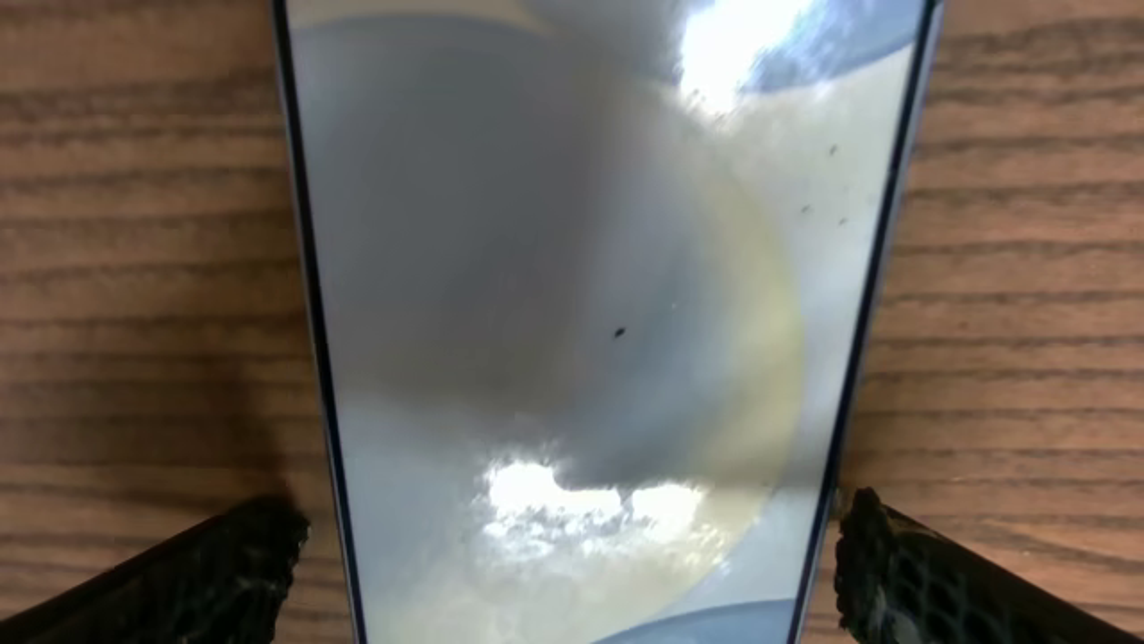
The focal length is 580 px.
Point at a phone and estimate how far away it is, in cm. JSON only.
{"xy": [597, 170], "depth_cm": 7.2}
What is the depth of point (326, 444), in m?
0.090
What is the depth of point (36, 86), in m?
0.072
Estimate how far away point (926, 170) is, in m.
0.081
